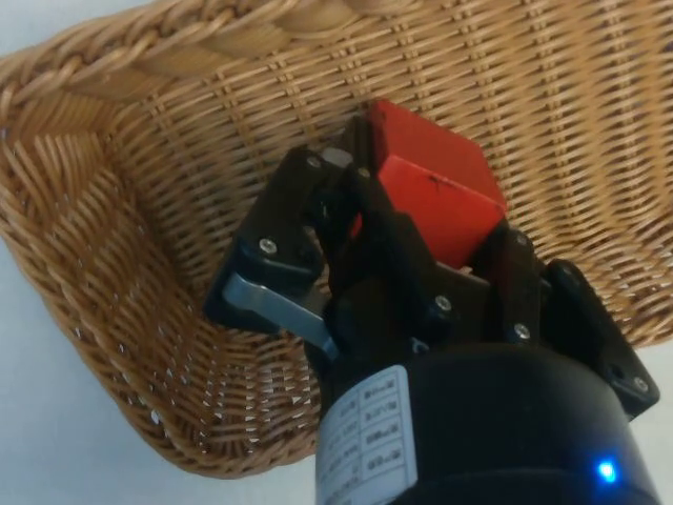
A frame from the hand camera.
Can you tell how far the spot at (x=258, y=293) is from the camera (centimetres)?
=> 14.9 cm
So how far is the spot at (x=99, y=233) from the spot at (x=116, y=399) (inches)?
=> 2.6 in
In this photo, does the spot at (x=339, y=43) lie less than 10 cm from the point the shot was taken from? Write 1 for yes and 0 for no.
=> 0
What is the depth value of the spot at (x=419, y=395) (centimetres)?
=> 11.4 cm
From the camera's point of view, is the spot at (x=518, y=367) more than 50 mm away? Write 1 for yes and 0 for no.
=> 1
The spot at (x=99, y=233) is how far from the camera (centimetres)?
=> 25.2 cm
